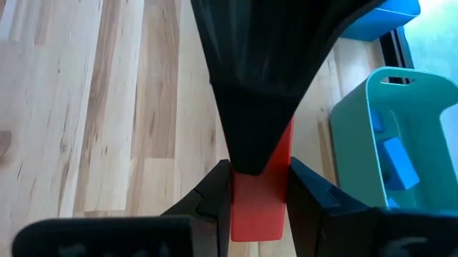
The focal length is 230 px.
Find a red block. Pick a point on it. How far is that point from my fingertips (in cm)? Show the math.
Where the fingertips would meet: pixel (256, 168), depth ≈ 10.9 cm
Red block: pixel (257, 213), depth ≈ 9.5 cm
Forward = object depth - fingertip depth = 9.5 - 10.9 = -1.4 cm
Right of the fingertips ≈ -0.1 cm
Down from the fingertips ≈ 1.6 cm
Total distance = √(forward² + right² + down²) = √((-1.4)² + (-0.1)² + 1.6²) = 2.1 cm
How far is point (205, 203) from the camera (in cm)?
6.6
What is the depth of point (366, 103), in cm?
23.1
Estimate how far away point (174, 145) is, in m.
0.249
